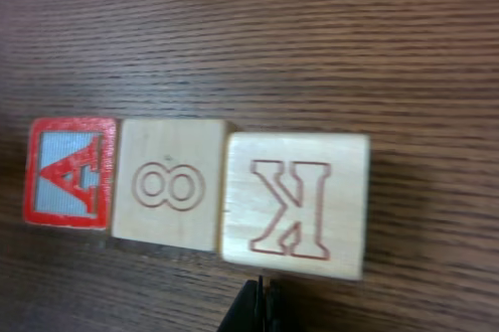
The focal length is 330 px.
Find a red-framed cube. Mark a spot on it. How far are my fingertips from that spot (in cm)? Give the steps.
Where the fingertips would meet: pixel (262, 295), depth ≈ 9.5 cm
Red-framed cube: pixel (70, 151), depth ≈ 8.6 cm
Forward = object depth - fingertip depth = 8.6 - 9.5 = -0.9 cm
Right of the fingertips ≈ -5.1 cm
Down from the fingertips ≈ -4.1 cm
Straight-line distance = sqrt(forward^2 + right^2 + down^2) = sqrt((-0.9)^2 + (-5.1)^2 + (-4.1)^2) = 6.6 cm
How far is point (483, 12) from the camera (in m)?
0.085
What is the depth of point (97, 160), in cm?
8.3
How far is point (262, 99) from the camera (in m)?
0.103
